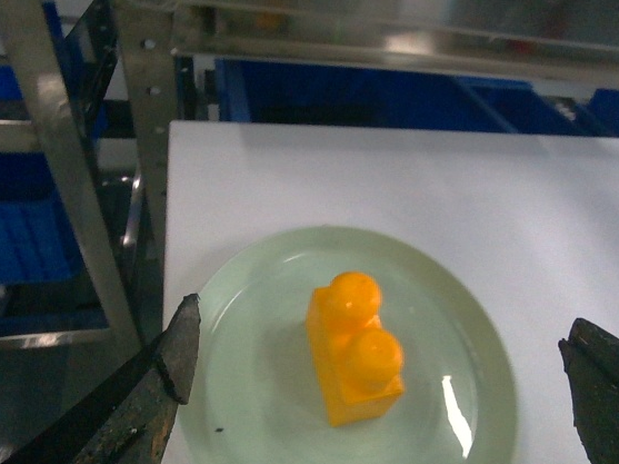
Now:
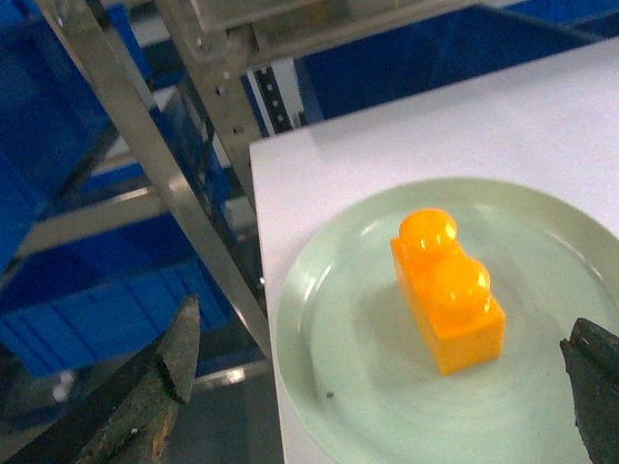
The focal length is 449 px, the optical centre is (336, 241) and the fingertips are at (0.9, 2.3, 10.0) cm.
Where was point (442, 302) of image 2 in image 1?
[356, 369]
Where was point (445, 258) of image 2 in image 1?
[365, 326]
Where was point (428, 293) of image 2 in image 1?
[343, 355]
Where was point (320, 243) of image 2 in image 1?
[238, 265]
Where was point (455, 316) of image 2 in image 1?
[363, 385]
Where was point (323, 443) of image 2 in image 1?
out of view
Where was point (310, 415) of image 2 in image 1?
[197, 449]
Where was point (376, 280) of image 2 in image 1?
[283, 315]
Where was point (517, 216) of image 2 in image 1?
[422, 283]
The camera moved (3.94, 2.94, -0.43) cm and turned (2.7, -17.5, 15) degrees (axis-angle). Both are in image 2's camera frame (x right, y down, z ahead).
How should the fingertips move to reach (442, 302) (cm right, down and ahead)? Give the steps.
Same point in image 1: (356, 369)
Lens distortion: small
Without the rotation = (356, 369) rotated by (-2.7, 17.5, -15) degrees = (539, 373)
Disparity in x = 539 - 442 = 97 px
Pixels from centre = 539 - 336 = 203 px
Depth = (focal length × move right - pixels from centre × move ahead) / disparity = (449 × 3.94 - 203 × (-0.43)) / 97 = (1769.06 - (-87.29)) / 97 = 1856.35 / 97 = 19.1 cm
Right of the camera = (x - centre x) × depth / focal length = (442 - 336) × 19.1 / 449 = 4.5 cm
Down from the camera = (y - centre y) × depth / focal length = (302 - 241) × 19.1 / 449 = 2.6 cm
Offset = (right, down, depth) - fingertips = (4.5, 2.6, 19.1) - (0.9, 2.3, 10.0) = (3.6, 0.3, 9.1) cm
Would the fingertips close on that exact spot? no
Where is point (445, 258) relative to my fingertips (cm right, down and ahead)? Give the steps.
Same point in image 1: (365, 326)
Lens distortion: small
Without the rotation = (365, 326) rotated by (-2.7, 17.5, -15) degrees = (536, 325)
Disparity in x = 536 - 445 = 91 px
Pixels from centre = 536 - 336 = 200 px
Depth = (focal length × move right - pixels from centre × move ahead) / disparity = (449 × 3.94 - 200 × (-0.43)) / 91 = (1769.06 - (-86)) / 91 = 1855.06 / 91 = 20.4 cm
Right of the camera = (x - centre x) × depth / focal length = (445 - 336) × 20.4 / 449 = 5.0 cm
Down from the camera = (y - centre y) × depth / focal length = (258 - 241) × 20.4 / 449 = 0.8 cm
Offset = (right, down, depth) - fingertips = (5.0, 0.8, 20.4) - (0.9, 2.3, 10.0) = (4.1, -1.5, 10.4) cm
Would the fingertips close on that exact spot? no
